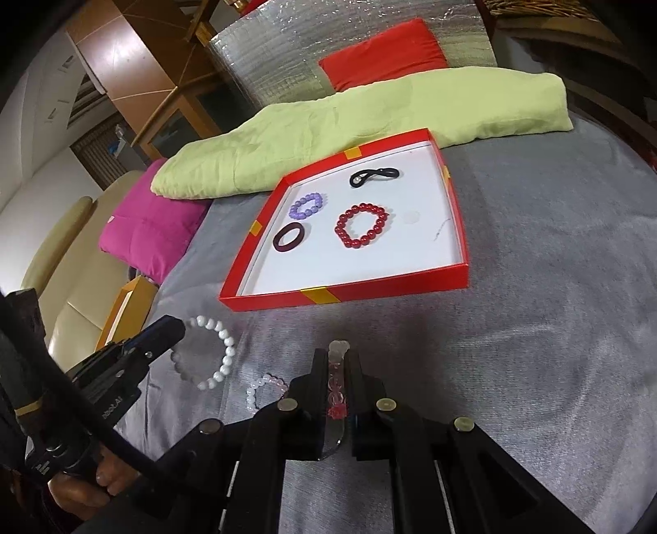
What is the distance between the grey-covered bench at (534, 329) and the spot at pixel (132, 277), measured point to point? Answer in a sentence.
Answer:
Measured point to point, the grey-covered bench at (534, 329) and the spot at pixel (132, 277) are 89.5 cm apart.
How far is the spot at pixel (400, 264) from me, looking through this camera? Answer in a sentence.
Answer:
The z-distance from the camera to the spot at pixel (400, 264) is 22.0 cm.
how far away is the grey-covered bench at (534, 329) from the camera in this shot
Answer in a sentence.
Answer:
Seen from the camera, the grey-covered bench at (534, 329) lies at a depth of 13.4 cm.
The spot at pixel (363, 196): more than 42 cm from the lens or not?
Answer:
No.
